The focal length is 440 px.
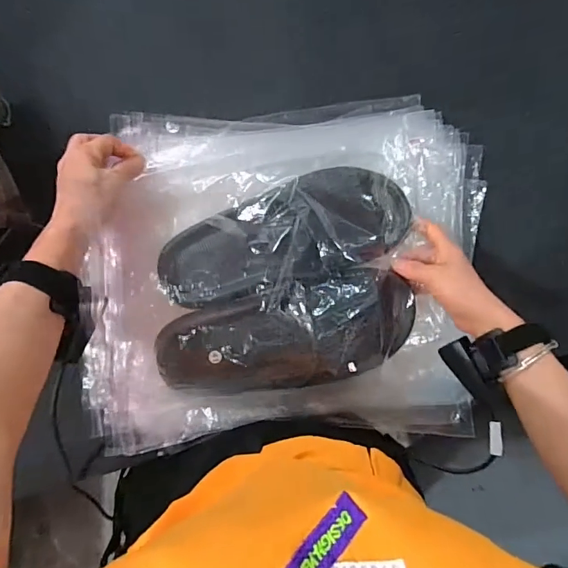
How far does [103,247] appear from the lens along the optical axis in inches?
18.10

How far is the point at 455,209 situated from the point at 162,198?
1.097 ft

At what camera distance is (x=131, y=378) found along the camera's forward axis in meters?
0.464

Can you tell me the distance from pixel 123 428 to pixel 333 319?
24.6 centimetres

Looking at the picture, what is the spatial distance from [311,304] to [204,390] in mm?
148

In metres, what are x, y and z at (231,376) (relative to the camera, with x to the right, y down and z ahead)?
(-0.054, 0.096, 0.457)

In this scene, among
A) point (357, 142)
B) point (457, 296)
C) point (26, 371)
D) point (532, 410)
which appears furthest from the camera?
point (357, 142)

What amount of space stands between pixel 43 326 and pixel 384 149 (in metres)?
0.369

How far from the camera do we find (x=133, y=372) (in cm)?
46.5

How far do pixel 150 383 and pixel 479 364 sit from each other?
0.336 meters

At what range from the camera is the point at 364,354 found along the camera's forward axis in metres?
0.443

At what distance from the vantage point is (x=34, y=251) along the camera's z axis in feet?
1.151

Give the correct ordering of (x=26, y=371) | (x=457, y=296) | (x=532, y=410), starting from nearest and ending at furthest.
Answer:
(x=26, y=371) < (x=532, y=410) < (x=457, y=296)

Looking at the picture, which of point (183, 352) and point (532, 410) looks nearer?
point (532, 410)

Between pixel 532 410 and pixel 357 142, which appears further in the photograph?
pixel 357 142

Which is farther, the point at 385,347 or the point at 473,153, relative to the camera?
the point at 473,153

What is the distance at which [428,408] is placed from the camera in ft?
1.632

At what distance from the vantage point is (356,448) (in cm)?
40.8

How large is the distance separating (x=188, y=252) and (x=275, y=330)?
130mm

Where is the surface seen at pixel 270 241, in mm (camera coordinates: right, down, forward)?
(-13, -41, 426)

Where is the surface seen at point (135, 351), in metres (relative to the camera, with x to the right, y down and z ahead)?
(-0.157, 0.072, 0.468)

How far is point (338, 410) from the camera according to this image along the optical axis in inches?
19.26

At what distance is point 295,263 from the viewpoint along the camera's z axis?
1.346 ft
